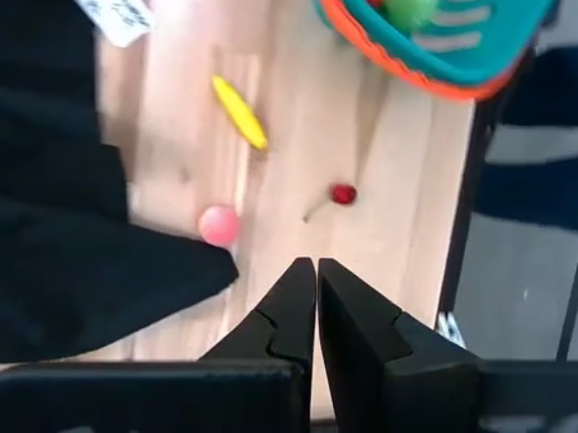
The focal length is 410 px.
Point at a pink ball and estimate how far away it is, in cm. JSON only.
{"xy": [219, 224], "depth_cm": 33.2}
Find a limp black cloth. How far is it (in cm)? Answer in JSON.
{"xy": [23, 278], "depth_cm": 28.5}
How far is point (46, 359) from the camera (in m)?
0.31
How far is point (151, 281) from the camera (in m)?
0.32
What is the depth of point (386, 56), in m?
0.28
